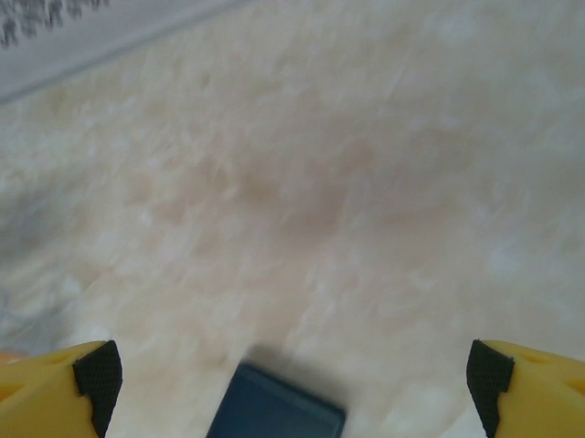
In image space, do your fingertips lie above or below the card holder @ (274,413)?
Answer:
Above.
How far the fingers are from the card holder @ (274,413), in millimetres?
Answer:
144 millimetres.
